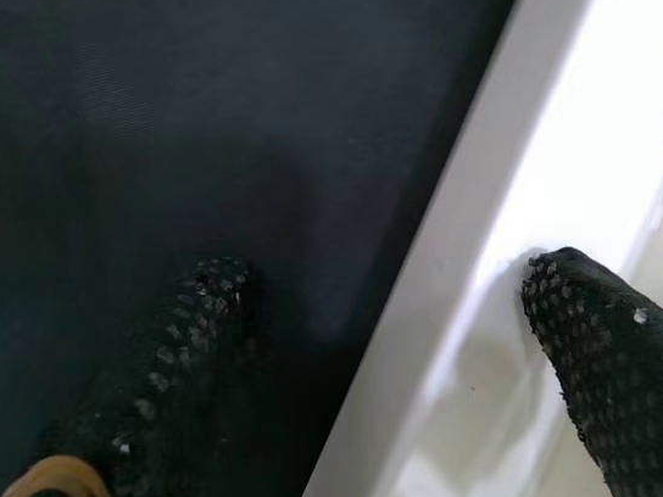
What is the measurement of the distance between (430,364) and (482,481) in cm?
3.3

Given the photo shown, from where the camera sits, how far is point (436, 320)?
100 mm

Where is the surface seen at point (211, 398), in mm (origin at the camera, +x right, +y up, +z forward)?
(-18, -22, 74)

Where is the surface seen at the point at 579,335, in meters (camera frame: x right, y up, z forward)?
(0.041, -0.014, 0.080)

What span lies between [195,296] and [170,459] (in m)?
0.029

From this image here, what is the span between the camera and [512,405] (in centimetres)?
10.4

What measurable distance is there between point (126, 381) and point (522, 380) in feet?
0.259

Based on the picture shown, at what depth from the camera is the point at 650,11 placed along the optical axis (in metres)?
0.096

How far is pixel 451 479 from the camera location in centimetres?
10.4

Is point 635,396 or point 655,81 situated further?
point 655,81

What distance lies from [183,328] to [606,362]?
0.210ft

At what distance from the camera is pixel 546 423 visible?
4.28 inches

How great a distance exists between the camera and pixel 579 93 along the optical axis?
9.4 centimetres

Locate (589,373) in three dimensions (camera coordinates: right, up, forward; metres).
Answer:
(0.041, -0.020, 0.076)

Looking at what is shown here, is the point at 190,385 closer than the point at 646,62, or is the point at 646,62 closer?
the point at 190,385

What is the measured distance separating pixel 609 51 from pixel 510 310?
0.179ft

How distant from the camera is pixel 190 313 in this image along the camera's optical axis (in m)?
0.078

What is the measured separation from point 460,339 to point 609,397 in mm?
30

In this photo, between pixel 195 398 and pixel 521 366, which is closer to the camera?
pixel 195 398

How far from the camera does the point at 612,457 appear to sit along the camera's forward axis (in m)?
0.070

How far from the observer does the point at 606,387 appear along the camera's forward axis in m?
0.072
